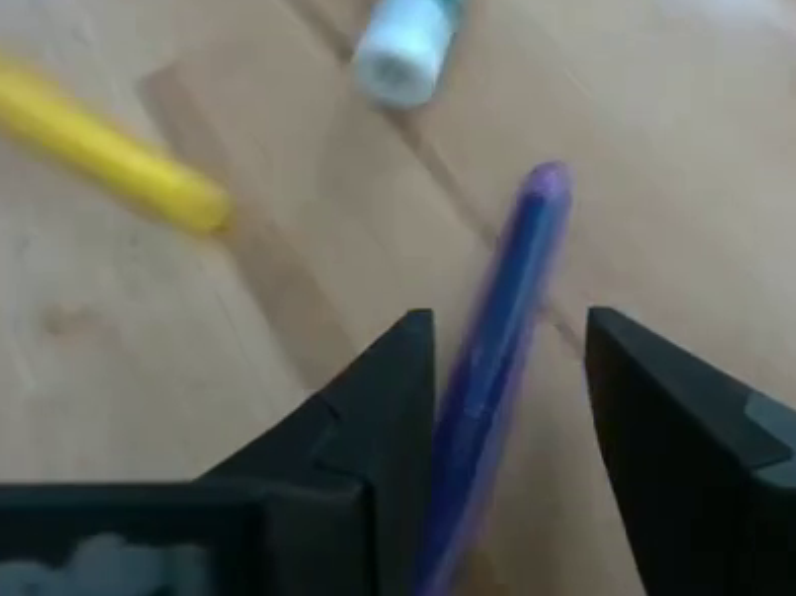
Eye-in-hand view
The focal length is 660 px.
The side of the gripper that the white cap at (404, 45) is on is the left.
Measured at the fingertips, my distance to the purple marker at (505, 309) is 11 millimeters.
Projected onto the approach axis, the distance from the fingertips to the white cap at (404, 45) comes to 41 millimeters.
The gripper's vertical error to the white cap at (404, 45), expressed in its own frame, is 44 millimeters up.
